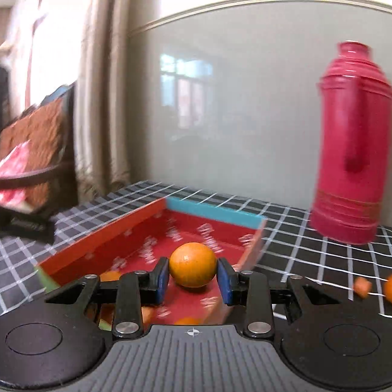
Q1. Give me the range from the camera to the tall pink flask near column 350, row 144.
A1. 0.267m

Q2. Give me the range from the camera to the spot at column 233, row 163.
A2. 0.559m

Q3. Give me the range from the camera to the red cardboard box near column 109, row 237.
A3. 0.265m

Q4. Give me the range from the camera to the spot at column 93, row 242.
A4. 0.244m

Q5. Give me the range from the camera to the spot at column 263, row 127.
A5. 0.497m

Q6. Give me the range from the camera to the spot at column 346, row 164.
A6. 0.288m

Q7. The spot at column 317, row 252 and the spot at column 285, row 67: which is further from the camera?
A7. the spot at column 285, row 67

